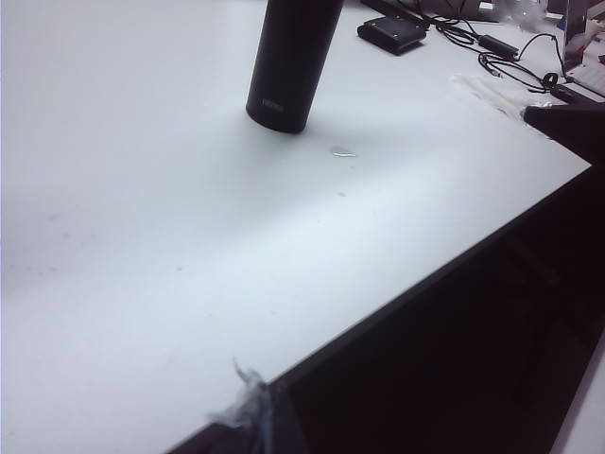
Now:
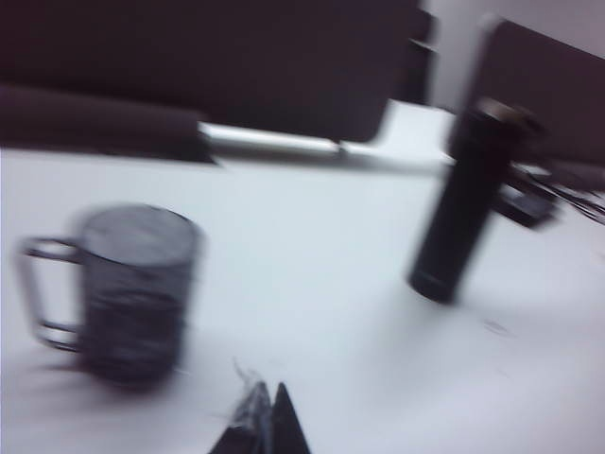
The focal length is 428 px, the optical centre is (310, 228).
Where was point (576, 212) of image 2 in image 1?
[442, 37]
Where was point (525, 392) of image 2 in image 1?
[367, 212]
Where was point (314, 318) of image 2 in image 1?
[123, 163]
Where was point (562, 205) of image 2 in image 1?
[428, 30]
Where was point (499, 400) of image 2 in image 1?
[340, 222]
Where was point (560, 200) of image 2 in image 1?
[426, 24]
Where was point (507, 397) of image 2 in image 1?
[348, 219]
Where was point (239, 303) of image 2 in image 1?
[11, 154]
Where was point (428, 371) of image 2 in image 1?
[264, 204]
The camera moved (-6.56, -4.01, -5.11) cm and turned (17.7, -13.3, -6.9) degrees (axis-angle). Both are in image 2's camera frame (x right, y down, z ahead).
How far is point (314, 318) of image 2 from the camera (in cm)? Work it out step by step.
Same point in image 1: (123, 163)
Lens distortion: small
Without the rotation = (123, 163) rotated by (-17.7, 13.3, 6.9) degrees = (234, 282)
Parallax in x = 234 - 314 = -80 px
Pixels from centre = 234 - 310 = -76 px
Depth = (focal length * move right - pixels from centre * move ahead) / parallax = (428 * (-6.56) - (-76) * (-5.11)) / (-80) = (-2807.68 - 388.36) / (-80) = -3196.04 / (-80) = 40.0 cm
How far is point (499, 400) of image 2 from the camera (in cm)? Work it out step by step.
Same point in image 1: (340, 222)
Lens distortion: small
Without the rotation = (340, 222) rotated by (-17.7, 13.3, 6.9) degrees = (440, 372)
Parallax in x = 440 - 499 = -59 px
Pixels from centre = 440 - 310 = 130 px
Depth = (focal length * move right - pixels from centre * move ahead) / parallax = (428 * (-6.56) - 130 * (-5.11)) / (-59) = (-2807.68 - (-664.3)) / (-59) = -2143.38 / (-59) = 36.3 cm
